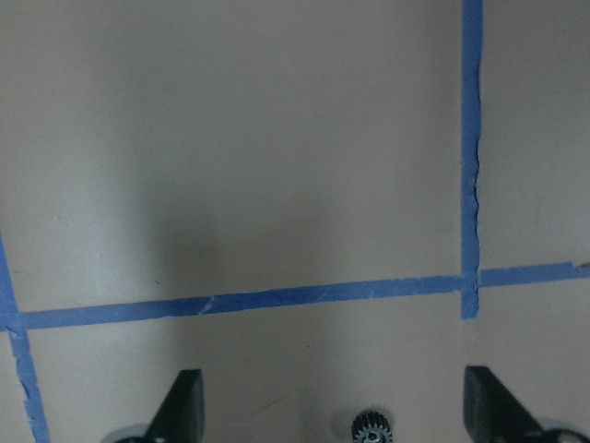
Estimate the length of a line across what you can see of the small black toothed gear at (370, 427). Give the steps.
Physical span ≈ 2.0 cm
Opposite edges: (352, 427), (389, 427)
Span in pixels = 389 - 352 = 37 px
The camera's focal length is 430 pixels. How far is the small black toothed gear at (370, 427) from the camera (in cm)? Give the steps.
Depth = focal length × physical span / span in pixels = 430 × 2.0 / 37 = 23.2 cm
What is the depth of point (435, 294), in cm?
22.8
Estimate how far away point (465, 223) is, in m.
0.221
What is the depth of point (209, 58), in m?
0.203
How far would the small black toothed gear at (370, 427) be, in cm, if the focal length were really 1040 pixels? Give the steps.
Depth = focal length × physical span / span in pixels = 1040 × 2.0 / 37 = 56.2 cm
